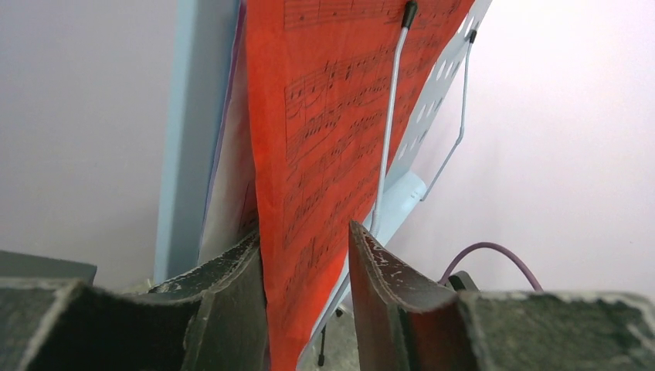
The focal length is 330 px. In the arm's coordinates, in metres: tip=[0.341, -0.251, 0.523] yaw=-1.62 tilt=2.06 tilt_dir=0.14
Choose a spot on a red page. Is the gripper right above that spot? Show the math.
Red page: pixel (319, 42)
Going straight down, the gripper lands at: (313, 226)
Gap right in the picture ~ -0.023 m
Gap up in the picture ~ -0.023 m (measured in the arm's xy plane; from this camera angle, the point appears above the landing spot)
Picture right, in the arm's axes = (cos(yaw), sin(yaw)) = (cos(-1.62), sin(-1.62)) = (-0.049, -0.999)
Picture up, in the arm's axes = (-sin(yaw), cos(yaw)) = (0.999, -0.049)
Move = gap right * picture right + gap up * picture up = -0.023 * (-0.049, -0.999) + (-0.023) * (0.999, -0.049) = (-0.022, 0.024) m
Target = tip + move = (0.341, -0.251) + (-0.022, 0.024) = (0.319, -0.227) m
Distance to move = sqrt((-0.022)**2 + 0.024**2) = 0.033 m
Lined up (within 0.02 m)? 0.033 >= 0.02, so no
